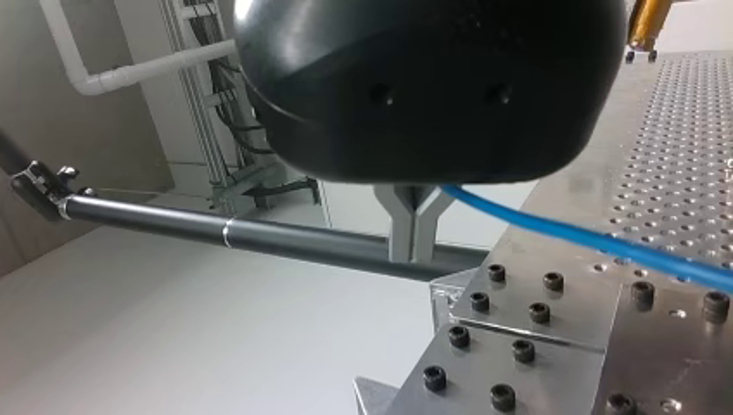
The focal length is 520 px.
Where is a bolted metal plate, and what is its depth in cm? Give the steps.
Pixel: (554, 383)
Edges: (414, 370), (599, 370)
Apparent span = 599 - 414 = 185 px
True span ≈ 7.7 cm
Depth = focal length * true span / apparent span = 520 * 7.7 / 185 = 21.6 cm
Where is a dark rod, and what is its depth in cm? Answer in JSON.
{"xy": [355, 251], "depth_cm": 41.4}
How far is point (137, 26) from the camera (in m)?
2.242
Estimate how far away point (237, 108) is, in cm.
203.8
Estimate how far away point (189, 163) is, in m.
2.522
